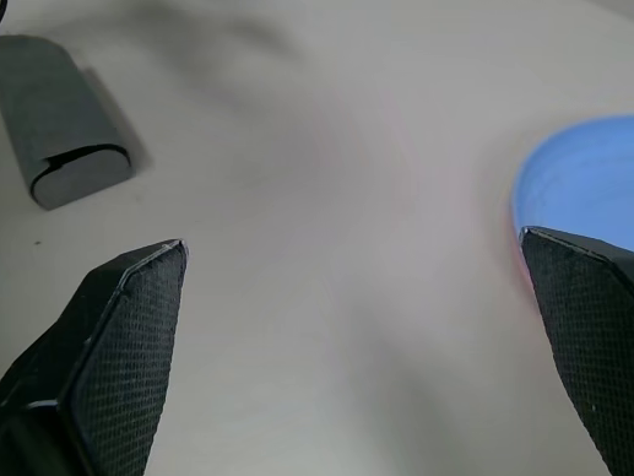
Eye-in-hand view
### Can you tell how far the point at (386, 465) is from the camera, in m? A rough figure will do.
0.20 meters

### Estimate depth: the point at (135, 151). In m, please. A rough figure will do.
0.33 meters

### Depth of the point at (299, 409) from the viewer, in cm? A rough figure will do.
22 centimeters

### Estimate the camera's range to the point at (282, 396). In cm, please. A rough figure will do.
22 centimeters

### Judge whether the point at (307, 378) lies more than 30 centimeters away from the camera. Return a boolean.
False

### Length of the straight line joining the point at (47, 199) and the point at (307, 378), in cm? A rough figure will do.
19 centimeters

